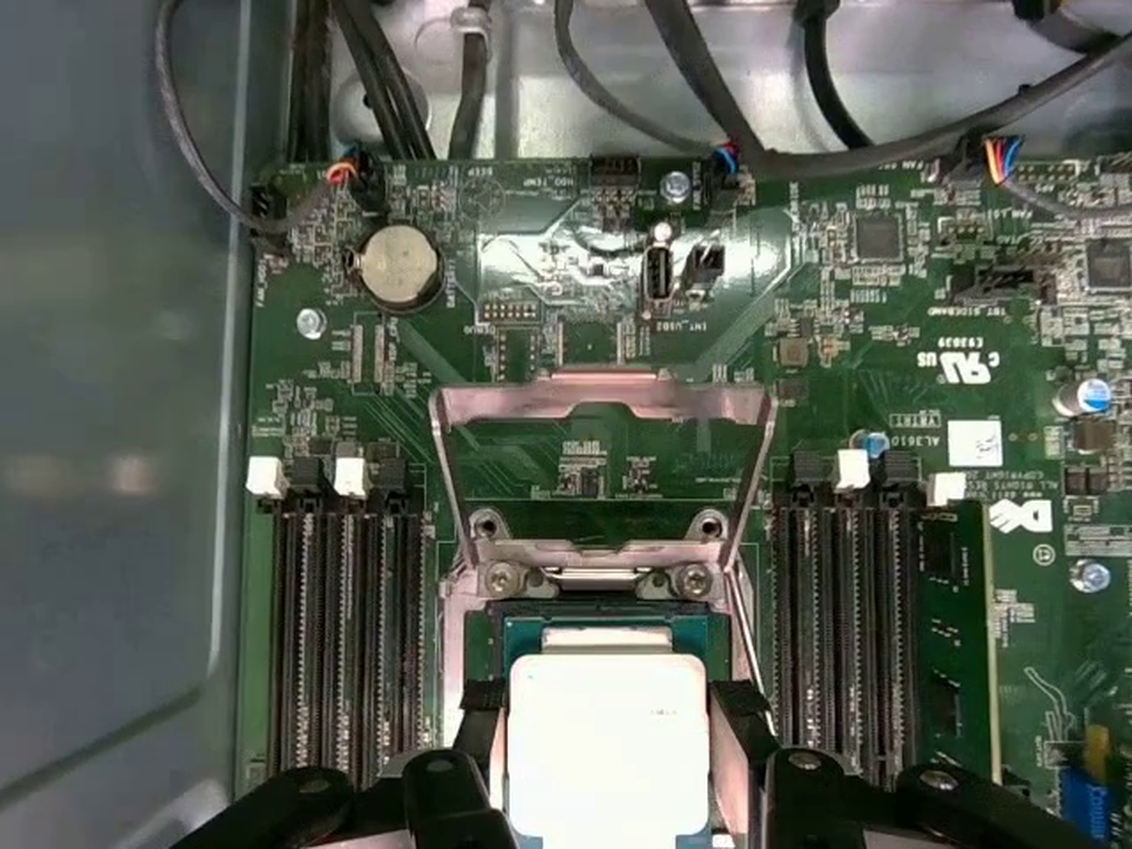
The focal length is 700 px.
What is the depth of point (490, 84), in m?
0.201
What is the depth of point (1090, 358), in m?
0.174
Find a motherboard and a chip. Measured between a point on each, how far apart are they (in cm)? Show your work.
Motherboard: at (917, 499), depth ≈ 16.6 cm
Chip: at (878, 230), depth ≈ 17.9 cm
Gap across the image ≈ 6.8 cm
Depth gap = 17.9 - 16.6 = 1.3 cm
Distance = sqrt(gap across the image^2 + depth gap^2) = sqrt(6.8^2 + 1.3^2) = 6.9 cm
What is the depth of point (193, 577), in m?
0.161
